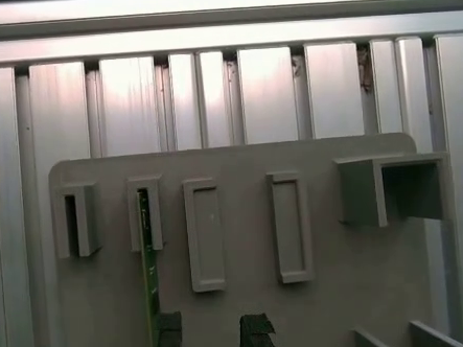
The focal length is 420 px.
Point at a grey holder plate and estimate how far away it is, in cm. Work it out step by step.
Location: (253, 233)
Edge pixels: (61, 296), (427, 264)
Apparent size = √((427 - 61)² + (296 - 264)²) = 367 px
Actual size ≈ 20.5 cm
Distance = focal length × actual size / apparent size = 420 × 20.5 / 367 = 23.5 cm
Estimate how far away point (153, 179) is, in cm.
20.5
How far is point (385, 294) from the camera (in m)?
0.230
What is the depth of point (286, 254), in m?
0.220
